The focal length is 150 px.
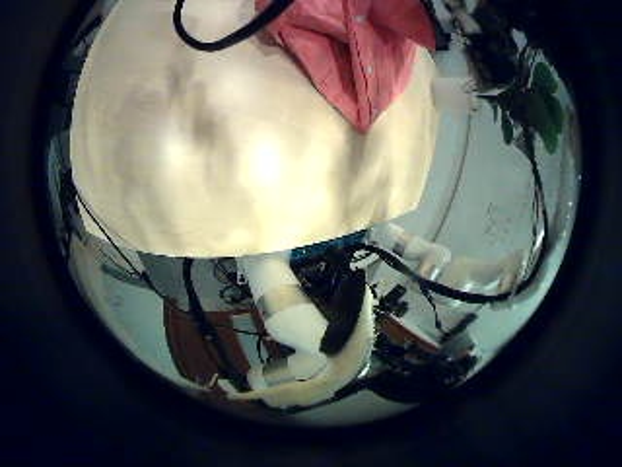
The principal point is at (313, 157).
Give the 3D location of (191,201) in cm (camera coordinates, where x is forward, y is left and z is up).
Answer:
(16.6, 17.3, -6.2)

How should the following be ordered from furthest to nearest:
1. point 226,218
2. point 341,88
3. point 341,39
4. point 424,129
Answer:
point 424,129 > point 341,88 > point 226,218 > point 341,39

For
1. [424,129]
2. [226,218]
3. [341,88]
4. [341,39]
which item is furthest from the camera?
[424,129]

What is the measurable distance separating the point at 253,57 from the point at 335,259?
561 mm

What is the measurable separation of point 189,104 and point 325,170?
0.244 m

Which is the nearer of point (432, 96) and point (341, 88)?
point (341, 88)

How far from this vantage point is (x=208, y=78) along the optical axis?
14.7cm

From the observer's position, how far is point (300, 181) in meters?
0.257

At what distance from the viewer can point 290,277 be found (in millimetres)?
229

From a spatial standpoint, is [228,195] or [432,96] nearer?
[228,195]

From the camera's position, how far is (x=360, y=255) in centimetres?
56.5

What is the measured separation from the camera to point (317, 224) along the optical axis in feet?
1.005

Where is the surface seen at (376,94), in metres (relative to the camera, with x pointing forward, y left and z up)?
(0.230, -0.108, 0.109)

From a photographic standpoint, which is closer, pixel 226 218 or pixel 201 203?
pixel 201 203

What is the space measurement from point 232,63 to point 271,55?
2.21 inches

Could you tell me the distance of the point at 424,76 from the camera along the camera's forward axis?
45.2 centimetres

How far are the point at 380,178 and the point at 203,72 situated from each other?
44.7 centimetres

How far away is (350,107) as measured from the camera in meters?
0.250

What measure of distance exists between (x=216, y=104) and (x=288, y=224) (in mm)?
235

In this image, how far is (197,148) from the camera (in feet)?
0.524

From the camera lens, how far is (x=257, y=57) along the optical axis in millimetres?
171

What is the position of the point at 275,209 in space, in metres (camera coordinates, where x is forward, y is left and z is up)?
(0.242, 0.066, -0.089)

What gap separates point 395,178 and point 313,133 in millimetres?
359
